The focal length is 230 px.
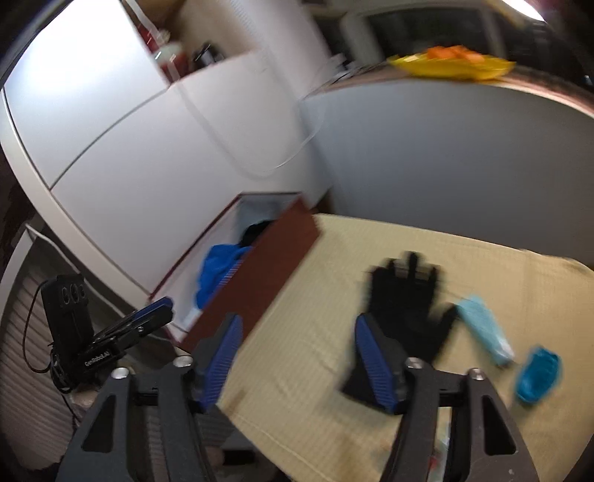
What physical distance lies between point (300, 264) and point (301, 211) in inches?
3.66

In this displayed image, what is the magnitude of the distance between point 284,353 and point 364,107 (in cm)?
56.4

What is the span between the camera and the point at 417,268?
10.71 inches

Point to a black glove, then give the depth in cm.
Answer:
(405, 300), 26.1 cm

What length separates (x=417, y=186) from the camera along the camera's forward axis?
1.809ft

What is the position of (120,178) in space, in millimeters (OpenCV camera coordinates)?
(-322, -142, 305)

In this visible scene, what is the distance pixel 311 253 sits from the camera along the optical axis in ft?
1.343

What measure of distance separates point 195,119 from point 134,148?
144 millimetres

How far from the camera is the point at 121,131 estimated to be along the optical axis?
276 millimetres

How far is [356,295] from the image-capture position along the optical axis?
0.315 metres

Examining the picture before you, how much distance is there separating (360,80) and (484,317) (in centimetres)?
63.8

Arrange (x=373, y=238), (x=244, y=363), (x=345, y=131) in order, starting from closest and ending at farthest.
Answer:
(x=244, y=363)
(x=373, y=238)
(x=345, y=131)

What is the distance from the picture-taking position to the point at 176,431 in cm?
4.0

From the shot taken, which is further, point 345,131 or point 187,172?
point 345,131

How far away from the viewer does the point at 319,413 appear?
0.738ft

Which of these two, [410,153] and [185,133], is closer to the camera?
[185,133]

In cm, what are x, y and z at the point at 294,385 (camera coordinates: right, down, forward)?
(-0.4, 16.4, 26.3)

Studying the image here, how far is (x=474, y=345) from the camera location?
7.60 inches
